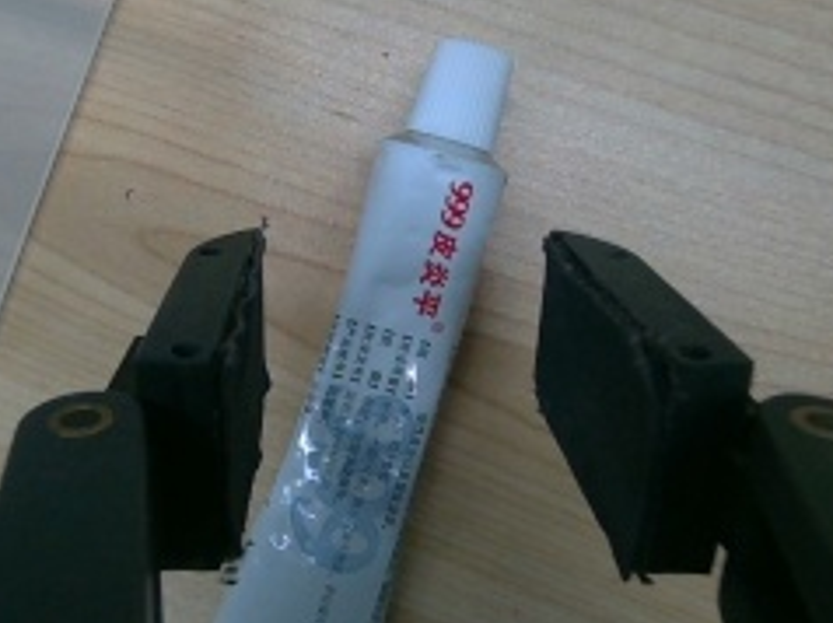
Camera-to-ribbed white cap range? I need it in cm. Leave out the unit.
12.3
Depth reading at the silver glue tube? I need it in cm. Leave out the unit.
12.6
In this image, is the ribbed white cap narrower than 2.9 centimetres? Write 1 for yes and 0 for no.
1
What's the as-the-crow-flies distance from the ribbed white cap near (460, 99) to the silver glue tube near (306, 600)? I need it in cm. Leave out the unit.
8.7
